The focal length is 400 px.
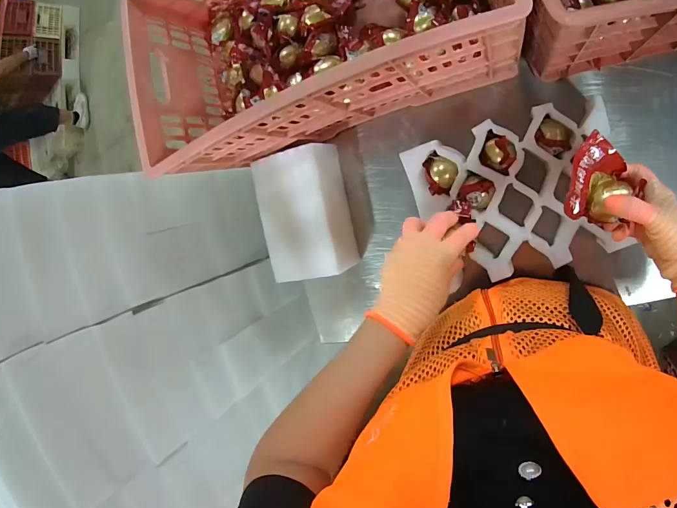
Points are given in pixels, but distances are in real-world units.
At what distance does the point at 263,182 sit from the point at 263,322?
0.37 m

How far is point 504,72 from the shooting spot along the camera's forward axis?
1.525ft

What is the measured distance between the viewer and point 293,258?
0.58 metres

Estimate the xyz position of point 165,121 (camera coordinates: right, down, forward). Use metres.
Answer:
(-0.237, -0.177, 0.476)

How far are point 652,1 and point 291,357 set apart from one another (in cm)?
90.3

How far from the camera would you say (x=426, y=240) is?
1.356 ft

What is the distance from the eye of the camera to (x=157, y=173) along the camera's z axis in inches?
17.32

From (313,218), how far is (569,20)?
0.41 meters

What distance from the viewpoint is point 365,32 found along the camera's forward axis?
496 millimetres

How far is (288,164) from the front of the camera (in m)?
0.55

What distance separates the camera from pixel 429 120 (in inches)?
21.20

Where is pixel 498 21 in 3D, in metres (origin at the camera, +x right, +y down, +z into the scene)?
(0.126, -0.199, 0.273)

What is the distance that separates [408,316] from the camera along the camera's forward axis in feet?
1.29

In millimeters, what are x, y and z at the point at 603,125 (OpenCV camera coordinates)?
(311, -161, 381)

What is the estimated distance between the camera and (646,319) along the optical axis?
3.254ft
